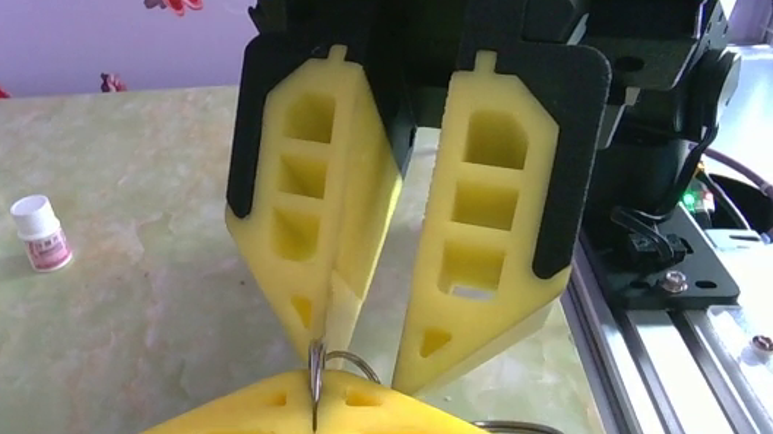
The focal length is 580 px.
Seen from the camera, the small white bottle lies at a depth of 394 millimetres.
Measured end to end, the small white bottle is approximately 56 millimetres.
